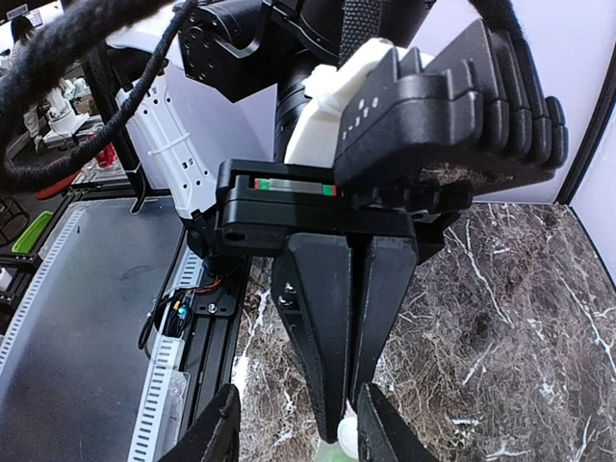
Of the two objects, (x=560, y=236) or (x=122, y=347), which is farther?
(x=560, y=236)

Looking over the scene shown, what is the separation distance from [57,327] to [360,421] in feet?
1.999

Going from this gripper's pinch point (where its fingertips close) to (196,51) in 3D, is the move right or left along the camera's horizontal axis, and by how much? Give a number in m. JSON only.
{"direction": "left", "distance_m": 0.065}

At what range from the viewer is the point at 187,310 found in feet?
1.608

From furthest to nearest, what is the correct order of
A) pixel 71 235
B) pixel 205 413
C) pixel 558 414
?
pixel 71 235
pixel 558 414
pixel 205 413

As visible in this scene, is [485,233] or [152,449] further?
[485,233]

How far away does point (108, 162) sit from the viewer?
2.588ft

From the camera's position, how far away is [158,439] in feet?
1.157

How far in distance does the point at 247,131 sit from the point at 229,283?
0.941 feet

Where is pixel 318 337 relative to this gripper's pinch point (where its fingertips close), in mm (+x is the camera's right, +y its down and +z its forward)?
(6, -17, 13)

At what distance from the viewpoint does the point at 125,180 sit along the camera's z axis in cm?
75.3

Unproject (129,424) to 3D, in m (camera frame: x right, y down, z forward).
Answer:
(-0.237, 0.270, 0.365)

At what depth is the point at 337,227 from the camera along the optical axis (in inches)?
4.43

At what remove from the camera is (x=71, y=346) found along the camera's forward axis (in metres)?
0.448

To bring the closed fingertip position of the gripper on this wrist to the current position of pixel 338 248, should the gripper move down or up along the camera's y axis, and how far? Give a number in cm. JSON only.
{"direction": "up", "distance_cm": 4.6}

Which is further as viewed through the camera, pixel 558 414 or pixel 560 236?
pixel 560 236

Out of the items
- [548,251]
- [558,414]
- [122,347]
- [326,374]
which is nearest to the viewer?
[326,374]

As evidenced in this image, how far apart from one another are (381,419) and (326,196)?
0.075 meters

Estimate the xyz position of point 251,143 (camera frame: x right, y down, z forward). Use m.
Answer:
(-0.092, -0.171, 0.624)

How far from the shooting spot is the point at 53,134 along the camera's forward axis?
3.103 feet

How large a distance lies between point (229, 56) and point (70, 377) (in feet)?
1.741

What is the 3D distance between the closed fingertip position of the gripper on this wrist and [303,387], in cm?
34.5

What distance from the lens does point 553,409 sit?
0.323m

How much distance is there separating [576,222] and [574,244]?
3.10 inches

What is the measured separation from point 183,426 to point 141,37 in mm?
455

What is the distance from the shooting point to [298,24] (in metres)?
0.146

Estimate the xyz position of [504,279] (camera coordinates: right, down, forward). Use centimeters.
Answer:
(35.1, 8.2, 48.4)
